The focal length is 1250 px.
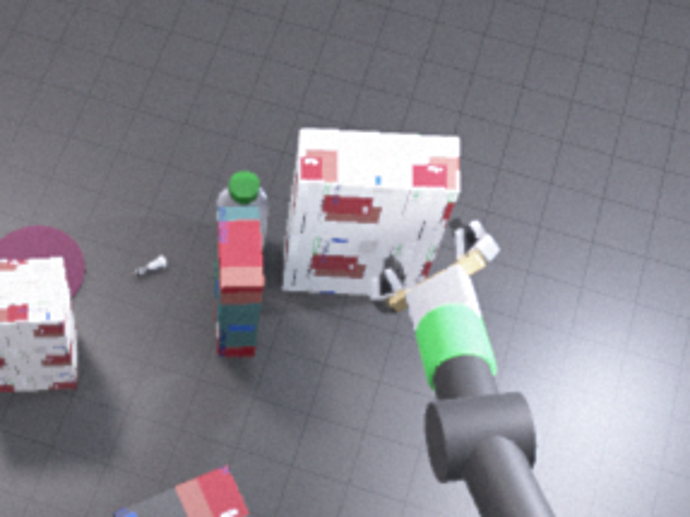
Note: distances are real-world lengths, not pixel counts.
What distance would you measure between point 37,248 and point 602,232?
604 millimetres

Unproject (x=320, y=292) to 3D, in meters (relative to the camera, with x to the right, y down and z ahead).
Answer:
(-0.026, 0.036, 1.311)

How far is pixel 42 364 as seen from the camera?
3.836 feet

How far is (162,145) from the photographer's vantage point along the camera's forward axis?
1.377 metres

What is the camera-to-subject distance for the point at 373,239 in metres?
1.213

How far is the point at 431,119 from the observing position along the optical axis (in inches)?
56.38

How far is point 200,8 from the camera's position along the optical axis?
4.830 feet

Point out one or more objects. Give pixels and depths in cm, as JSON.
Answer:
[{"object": "box", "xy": [236, 280], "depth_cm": 112.9}]

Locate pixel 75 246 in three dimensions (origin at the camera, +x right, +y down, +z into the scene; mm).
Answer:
(-285, -13, 1301)

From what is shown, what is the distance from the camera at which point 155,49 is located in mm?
1438

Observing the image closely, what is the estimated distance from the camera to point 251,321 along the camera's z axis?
3.913 feet

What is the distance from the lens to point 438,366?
3.360 ft
